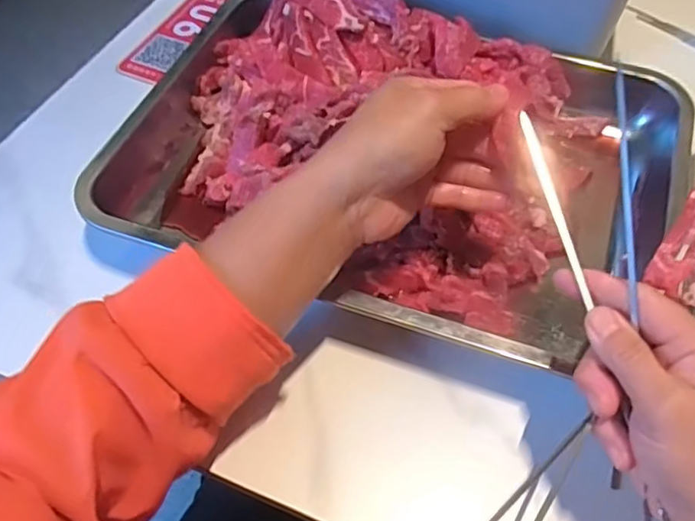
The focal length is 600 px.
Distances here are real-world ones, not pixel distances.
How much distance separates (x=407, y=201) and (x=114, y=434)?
197 millimetres

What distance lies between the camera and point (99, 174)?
0.417 metres

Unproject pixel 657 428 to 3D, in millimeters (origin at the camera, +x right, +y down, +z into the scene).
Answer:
(136, 74, 253)

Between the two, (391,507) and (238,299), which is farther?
(391,507)

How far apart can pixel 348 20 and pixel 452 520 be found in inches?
15.00

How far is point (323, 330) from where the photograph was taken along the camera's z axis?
1.283ft

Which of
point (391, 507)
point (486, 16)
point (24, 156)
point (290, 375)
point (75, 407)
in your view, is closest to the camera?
point (75, 407)

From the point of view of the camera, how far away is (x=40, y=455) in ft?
0.865

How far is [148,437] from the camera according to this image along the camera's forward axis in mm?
280

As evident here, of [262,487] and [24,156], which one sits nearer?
[262,487]

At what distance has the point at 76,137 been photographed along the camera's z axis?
1.696 ft

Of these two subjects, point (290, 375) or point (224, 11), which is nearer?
point (290, 375)

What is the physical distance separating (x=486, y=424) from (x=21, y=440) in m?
0.252

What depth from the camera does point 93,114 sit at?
538 mm

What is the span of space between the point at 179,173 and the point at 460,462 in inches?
11.81

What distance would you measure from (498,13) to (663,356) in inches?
15.24

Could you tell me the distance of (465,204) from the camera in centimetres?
36.0

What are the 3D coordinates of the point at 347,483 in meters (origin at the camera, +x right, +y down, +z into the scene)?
(0.000, 0.131, 0.339)

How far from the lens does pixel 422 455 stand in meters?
0.351

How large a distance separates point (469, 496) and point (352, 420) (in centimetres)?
8.2

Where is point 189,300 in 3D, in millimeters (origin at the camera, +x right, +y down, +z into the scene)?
(-77, 20, 293)

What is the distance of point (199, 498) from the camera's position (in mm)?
586

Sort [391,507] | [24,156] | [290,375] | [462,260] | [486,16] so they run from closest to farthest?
[391,507] < [290,375] < [462,260] < [24,156] < [486,16]
